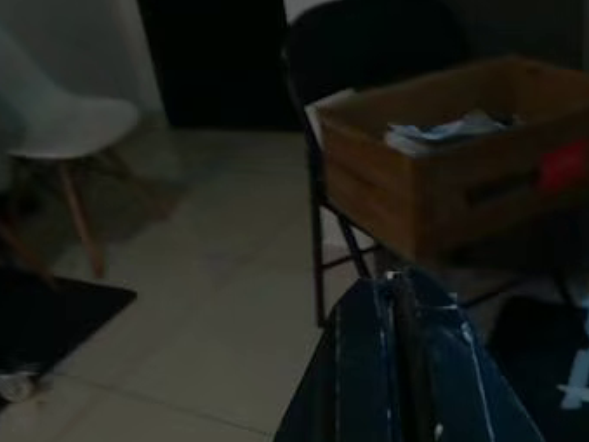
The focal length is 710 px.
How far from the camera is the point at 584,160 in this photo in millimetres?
1117

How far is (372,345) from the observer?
82 mm

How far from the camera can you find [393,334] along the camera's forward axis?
0.280 feet

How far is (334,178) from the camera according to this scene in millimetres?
1207

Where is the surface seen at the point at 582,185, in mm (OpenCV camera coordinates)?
(475, -59, 1139)

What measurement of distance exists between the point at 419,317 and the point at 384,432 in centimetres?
1.9

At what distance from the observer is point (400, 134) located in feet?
3.641

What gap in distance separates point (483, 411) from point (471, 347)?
0.011 metres

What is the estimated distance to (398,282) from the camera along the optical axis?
0.099 meters

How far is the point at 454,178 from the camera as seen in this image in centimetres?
102.8

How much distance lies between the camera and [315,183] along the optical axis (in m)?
1.352

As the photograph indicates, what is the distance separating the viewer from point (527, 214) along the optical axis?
3.662 ft

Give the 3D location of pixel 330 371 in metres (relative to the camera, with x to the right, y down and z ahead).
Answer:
(0.004, 0.016, 0.078)

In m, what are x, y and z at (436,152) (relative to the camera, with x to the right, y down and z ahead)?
(0.203, -0.098, 0.997)
